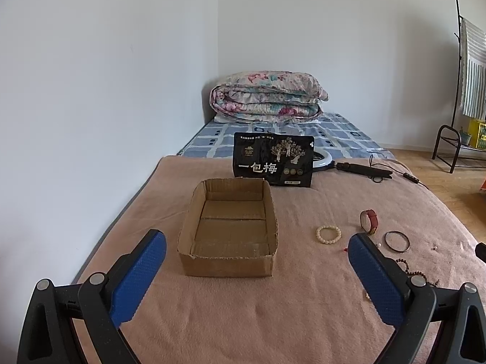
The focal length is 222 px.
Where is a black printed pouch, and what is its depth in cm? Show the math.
Pixel: (274, 163)
Edge pixels: (232, 155), (313, 162)
Size in the image = √((313 - 232)² + (162 - 155)²) = 81 px
Physical size ≈ 23.8 cm
Depth = focal length · physical size / size in the image = 222 · 23.8 / 81 = 65.2 cm
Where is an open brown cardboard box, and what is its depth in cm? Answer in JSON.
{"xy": [228, 230], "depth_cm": 47.1}
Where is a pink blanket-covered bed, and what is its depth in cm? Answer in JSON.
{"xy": [289, 320], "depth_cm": 28.4}
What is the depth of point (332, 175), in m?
0.719
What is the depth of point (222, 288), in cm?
34.1
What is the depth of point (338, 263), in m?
0.381
